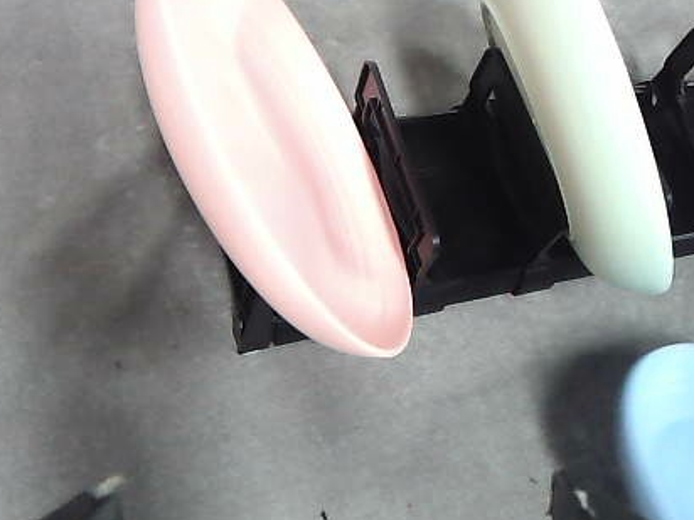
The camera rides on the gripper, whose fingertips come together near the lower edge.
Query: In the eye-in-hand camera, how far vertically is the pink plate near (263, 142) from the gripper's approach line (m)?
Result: 0.026 m up.
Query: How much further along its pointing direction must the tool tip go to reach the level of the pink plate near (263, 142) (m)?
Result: About 0.225 m.
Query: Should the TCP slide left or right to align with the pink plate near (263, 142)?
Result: For the pink plate near (263, 142), it's left.
